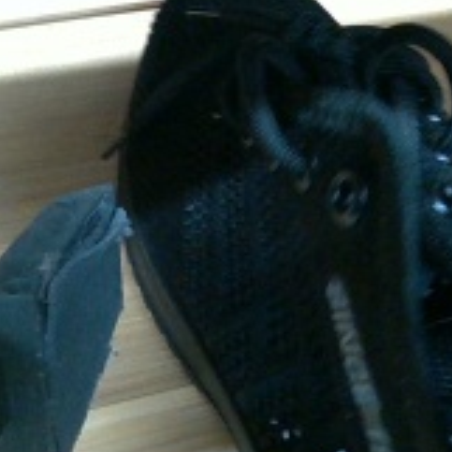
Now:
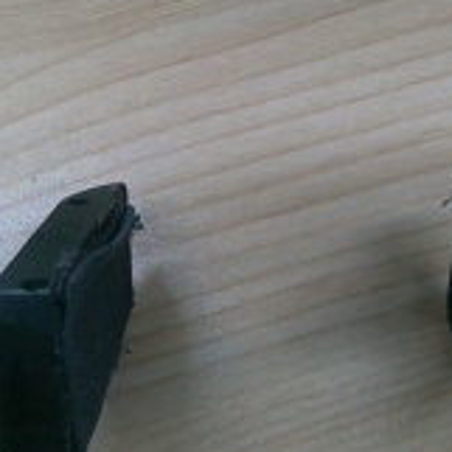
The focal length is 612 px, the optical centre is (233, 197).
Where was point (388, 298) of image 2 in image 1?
out of view
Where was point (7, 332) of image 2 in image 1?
on the gripper
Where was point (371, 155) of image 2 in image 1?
out of view
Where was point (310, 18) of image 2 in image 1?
out of view
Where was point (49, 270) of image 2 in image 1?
on the gripper
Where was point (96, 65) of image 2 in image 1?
out of view
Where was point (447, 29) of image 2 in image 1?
out of view
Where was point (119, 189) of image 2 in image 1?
on the gripper
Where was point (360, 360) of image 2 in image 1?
out of view
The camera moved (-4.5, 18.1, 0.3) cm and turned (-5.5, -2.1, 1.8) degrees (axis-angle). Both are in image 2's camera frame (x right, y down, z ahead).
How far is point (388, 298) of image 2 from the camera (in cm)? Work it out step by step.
In image 1: out of view, so can't triangulate
Depth by eye ≈ 11.4 cm
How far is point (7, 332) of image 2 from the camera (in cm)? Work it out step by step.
In image 1: it moves with the camera, so can't triangulate
Depth by eye ≈ 6.8 cm
